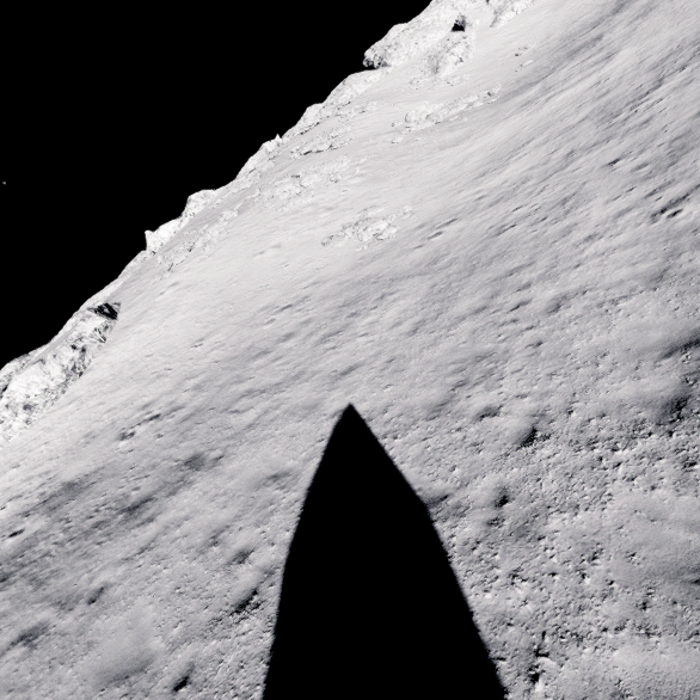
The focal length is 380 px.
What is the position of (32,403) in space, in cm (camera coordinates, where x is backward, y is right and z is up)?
(-2329, -1889, -315)

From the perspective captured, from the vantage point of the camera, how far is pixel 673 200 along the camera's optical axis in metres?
10.4

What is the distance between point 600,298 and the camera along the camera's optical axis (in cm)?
894

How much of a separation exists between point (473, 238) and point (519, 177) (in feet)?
17.2

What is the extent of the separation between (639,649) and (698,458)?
272cm

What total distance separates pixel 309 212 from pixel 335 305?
13592 millimetres

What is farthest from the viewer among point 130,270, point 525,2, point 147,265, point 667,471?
point 525,2

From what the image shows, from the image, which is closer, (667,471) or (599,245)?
(667,471)

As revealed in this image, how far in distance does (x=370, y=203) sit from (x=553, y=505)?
22556 millimetres

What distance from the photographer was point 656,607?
4.21m

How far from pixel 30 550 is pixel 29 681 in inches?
233

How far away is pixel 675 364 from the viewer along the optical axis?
6.53m

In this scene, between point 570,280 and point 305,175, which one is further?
point 305,175

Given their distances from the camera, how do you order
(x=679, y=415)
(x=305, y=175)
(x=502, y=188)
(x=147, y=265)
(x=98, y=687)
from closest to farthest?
(x=679, y=415) → (x=98, y=687) → (x=502, y=188) → (x=305, y=175) → (x=147, y=265)

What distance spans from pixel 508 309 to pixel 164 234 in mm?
42857

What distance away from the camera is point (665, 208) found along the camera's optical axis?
10.3m

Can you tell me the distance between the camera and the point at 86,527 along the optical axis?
11805mm

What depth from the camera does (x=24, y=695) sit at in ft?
24.6

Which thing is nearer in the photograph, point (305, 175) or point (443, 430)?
point (443, 430)

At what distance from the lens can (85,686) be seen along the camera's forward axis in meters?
7.00

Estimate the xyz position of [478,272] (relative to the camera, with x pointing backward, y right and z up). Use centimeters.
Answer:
(-1308, 445, 267)

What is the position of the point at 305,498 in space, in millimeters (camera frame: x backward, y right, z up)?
(-8434, -971, -3249)

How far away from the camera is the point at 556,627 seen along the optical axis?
14.7 feet
